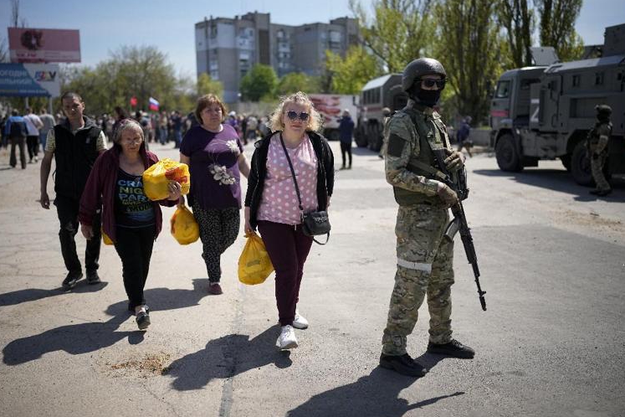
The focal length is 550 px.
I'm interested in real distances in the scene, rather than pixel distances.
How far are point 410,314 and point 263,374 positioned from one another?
104cm

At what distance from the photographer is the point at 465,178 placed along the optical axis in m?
3.76

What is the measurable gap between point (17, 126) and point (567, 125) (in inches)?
653

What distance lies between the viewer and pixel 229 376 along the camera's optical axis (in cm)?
358

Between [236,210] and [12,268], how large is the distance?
2928 millimetres

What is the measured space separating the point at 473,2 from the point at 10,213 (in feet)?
84.7

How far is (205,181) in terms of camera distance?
207 inches

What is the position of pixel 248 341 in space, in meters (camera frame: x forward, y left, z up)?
(4.17, 0.49, -1.01)

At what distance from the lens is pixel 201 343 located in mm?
4131

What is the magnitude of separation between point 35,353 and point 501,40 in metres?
30.0

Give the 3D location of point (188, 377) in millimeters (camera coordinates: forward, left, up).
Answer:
(3582, 806, -1097)

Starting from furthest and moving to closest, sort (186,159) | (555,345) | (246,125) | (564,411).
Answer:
(246,125)
(186,159)
(555,345)
(564,411)

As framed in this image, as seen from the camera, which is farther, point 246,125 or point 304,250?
point 246,125

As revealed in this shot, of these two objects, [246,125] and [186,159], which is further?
[246,125]

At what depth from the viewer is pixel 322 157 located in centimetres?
411

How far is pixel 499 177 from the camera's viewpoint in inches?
591

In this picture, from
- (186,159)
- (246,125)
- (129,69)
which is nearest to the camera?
(186,159)

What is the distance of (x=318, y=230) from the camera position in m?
3.92

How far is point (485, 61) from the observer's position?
29.9 meters

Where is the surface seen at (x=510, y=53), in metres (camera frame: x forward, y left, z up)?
(28.43, -10.23, 8.01)

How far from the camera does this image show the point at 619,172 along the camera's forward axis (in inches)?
472

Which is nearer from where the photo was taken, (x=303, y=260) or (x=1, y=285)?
(x=303, y=260)

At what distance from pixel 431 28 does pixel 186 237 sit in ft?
118
